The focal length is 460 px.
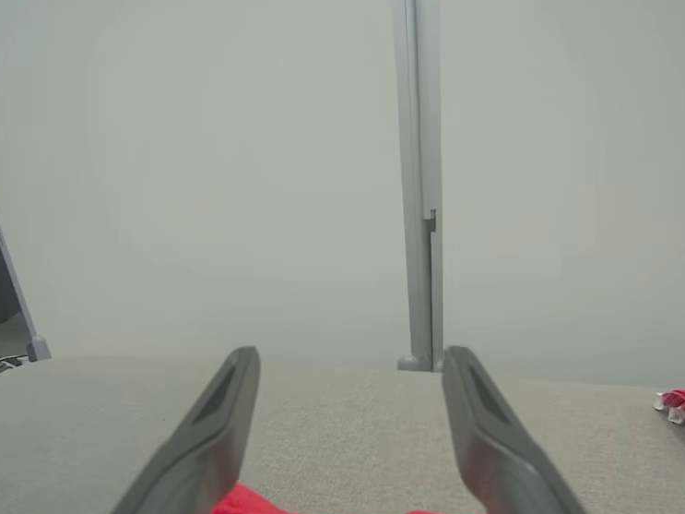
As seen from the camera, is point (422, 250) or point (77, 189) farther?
point (77, 189)

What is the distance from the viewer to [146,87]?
86.4cm

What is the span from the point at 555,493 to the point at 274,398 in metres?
0.402

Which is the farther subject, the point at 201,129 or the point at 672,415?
the point at 201,129

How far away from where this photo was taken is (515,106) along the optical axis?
2.131ft

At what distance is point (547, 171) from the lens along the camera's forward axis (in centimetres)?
65.0

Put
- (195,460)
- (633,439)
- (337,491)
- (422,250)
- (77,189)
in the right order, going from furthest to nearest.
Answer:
(77,189)
(422,250)
(633,439)
(337,491)
(195,460)

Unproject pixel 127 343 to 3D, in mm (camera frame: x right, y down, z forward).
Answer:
(-498, 200, 1029)

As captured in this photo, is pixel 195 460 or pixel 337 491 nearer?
pixel 195 460

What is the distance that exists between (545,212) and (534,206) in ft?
0.059

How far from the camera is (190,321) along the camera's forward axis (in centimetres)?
95.0

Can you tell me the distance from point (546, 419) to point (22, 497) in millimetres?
421

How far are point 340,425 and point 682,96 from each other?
22.74 inches

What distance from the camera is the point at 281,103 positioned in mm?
786

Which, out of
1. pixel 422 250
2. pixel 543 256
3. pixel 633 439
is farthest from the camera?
pixel 422 250

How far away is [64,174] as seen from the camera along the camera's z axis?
974 millimetres

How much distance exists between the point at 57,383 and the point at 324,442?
1.249 feet

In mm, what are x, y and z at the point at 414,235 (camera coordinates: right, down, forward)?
(116, -33, 755)

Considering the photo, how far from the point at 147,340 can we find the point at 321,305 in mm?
443

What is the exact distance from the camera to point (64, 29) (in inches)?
35.13

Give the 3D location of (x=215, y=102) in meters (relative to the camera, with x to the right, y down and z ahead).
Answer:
(-0.221, -0.264, 0.825)

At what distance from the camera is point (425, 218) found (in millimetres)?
740

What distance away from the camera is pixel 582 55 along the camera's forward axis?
0.610m
